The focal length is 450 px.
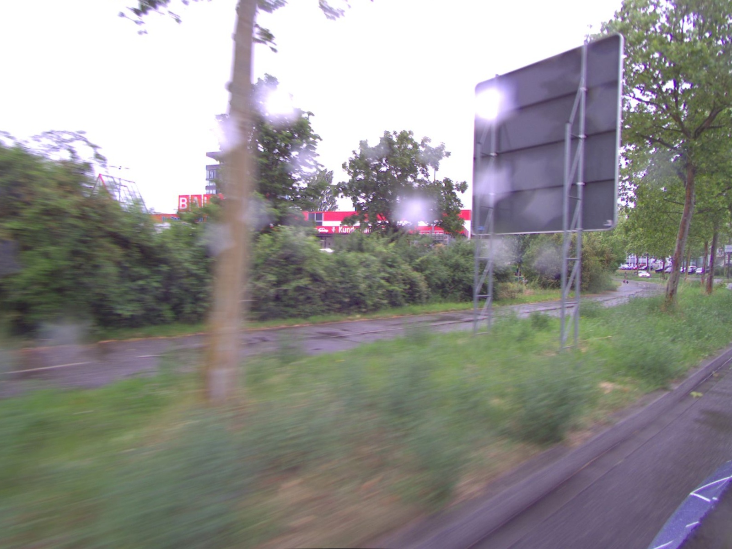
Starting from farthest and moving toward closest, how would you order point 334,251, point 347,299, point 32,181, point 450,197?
point 450,197 → point 334,251 → point 347,299 → point 32,181

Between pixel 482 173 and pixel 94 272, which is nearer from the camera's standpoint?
pixel 94 272

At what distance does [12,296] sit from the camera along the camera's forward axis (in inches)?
286

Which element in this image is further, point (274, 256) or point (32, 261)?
point (274, 256)

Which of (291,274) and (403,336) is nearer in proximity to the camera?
(403,336)

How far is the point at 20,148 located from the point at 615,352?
10997mm

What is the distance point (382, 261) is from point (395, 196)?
274 inches

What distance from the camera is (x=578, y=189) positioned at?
26.8 ft

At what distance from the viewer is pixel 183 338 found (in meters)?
8.95

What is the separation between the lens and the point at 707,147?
1364 centimetres

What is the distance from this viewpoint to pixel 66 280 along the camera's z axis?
797cm

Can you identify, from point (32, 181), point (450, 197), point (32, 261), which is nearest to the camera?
point (32, 261)

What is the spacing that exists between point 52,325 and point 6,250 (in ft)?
6.95

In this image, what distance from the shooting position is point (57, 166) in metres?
8.97

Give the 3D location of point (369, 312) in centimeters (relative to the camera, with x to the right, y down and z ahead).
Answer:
(12, 110, 1364)

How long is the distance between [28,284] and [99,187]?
2.46 metres

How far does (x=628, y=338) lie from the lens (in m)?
7.83

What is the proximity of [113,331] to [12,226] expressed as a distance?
250cm

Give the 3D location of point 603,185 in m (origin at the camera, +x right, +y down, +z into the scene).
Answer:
(3.97, -1.44, 7.83)

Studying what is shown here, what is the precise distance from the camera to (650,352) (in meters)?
6.23

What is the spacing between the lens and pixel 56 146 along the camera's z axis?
9271mm

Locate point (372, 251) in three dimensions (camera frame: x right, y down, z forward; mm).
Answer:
(222, -757, 15562)

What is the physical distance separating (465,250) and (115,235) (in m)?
14.2
